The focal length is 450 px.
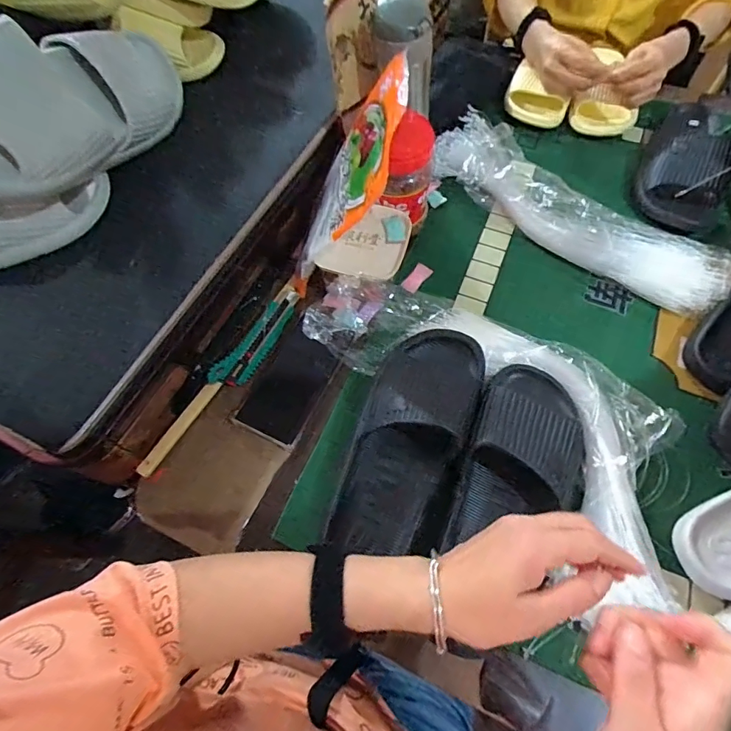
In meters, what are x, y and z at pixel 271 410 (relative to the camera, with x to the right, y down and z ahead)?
(-0.115, 0.055, 0.548)

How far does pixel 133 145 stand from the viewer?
0.506 metres

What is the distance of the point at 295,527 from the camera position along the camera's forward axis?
0.443 m

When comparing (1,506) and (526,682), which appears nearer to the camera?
(526,682)

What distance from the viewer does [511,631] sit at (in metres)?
0.259

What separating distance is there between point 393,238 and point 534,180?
23.7cm

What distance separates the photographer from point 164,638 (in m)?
0.269

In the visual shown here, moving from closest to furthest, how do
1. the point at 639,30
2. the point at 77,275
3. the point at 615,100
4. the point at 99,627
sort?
1. the point at 99,627
2. the point at 77,275
3. the point at 615,100
4. the point at 639,30

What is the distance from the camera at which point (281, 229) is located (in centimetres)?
57.7

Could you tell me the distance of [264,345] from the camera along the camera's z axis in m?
0.539

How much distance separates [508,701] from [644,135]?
810 mm

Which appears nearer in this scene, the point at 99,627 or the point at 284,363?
the point at 99,627

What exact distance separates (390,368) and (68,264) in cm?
36.8

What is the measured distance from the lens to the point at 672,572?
431 millimetres

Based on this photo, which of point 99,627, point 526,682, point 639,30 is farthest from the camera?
point 639,30

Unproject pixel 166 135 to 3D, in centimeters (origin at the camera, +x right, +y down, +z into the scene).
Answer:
(-24.7, -28.5, 55.8)

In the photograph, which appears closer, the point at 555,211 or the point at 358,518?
the point at 358,518

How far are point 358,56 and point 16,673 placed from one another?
2.062 feet

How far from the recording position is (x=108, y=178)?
0.512m

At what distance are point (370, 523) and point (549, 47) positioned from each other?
742mm

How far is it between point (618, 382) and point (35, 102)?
702 millimetres

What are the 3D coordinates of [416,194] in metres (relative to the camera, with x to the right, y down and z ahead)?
(0.065, -0.217, 0.568)

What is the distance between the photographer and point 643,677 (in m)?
0.225
